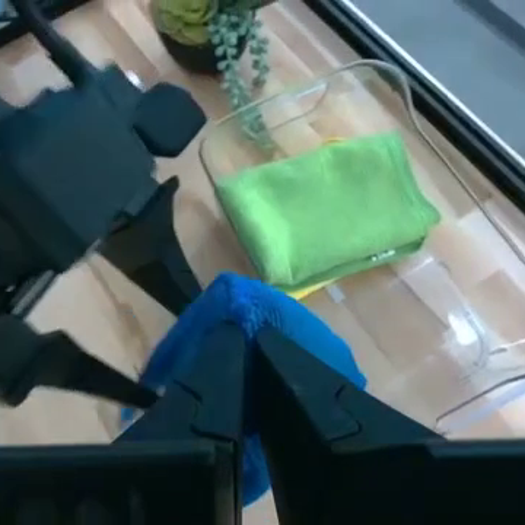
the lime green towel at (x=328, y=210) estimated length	5.7 inches
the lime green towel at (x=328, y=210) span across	4.0 inches
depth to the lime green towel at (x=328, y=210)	14.7 inches
